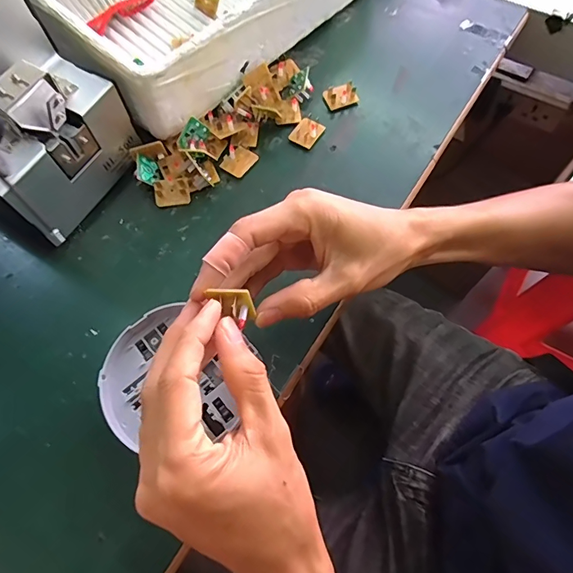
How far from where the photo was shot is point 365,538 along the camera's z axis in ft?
1.440

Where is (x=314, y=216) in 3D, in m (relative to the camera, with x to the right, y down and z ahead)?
(0.015, -0.039, 0.235)

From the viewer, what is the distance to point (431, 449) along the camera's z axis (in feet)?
1.490

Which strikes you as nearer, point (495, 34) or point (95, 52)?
point (95, 52)

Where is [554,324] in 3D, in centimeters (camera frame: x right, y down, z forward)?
(54.3, 7.7, 84.1)

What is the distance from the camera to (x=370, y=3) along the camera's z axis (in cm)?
47.2

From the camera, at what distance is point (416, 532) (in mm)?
422

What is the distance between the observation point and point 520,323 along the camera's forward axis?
2.986 ft

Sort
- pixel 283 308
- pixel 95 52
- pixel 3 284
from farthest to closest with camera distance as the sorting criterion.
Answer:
pixel 3 284, pixel 95 52, pixel 283 308

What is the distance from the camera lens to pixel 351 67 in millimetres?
429

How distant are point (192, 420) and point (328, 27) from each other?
444 millimetres

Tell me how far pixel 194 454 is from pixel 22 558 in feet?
0.933

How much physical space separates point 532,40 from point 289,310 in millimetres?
452

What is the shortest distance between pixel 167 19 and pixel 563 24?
0.417 metres

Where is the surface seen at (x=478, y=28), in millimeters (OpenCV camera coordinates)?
(203, -271, 443)

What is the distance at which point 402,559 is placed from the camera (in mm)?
417

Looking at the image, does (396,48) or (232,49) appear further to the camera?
(396,48)

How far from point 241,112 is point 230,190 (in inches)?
3.13

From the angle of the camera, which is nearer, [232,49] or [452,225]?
[452,225]

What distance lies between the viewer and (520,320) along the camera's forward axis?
35.81 inches

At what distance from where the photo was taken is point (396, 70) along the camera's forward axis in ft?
1.416

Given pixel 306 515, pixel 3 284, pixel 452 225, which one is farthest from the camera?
pixel 3 284

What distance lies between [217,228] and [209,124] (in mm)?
110
